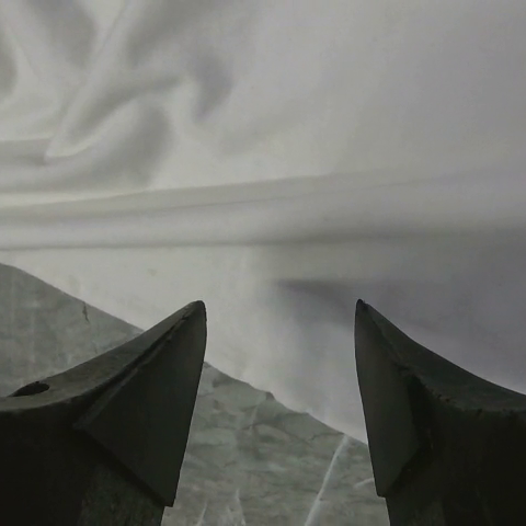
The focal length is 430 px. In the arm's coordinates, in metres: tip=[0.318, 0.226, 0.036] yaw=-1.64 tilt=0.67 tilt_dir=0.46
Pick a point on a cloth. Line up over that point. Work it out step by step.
Cloth: at (271, 161)
Where the gripper would land: (304, 290)
Gap right in the picture ≈ -0.013 m
Gap up in the picture ≈ 0.049 m
Picture right, in the arm's axes = (cos(yaw), sin(yaw)) = (cos(-1.64), sin(-1.64)) = (-0.069, -0.998)
Picture up, in the arm's axes = (-sin(yaw), cos(yaw)) = (0.998, -0.069)
Move = gap right · picture right + gap up · picture up = -0.013 · (-0.069, -0.998) + 0.049 · (0.998, -0.069) = (0.050, 0.010) m
Goal = tip + move = (0.318, 0.226) + (0.050, 0.010) = (0.368, 0.236) m
Distance to move = √(0.050² + 0.010²) = 0.051 m
Lined up before moving (within 0.02 m)? 0.051 ≥ 0.02, so no
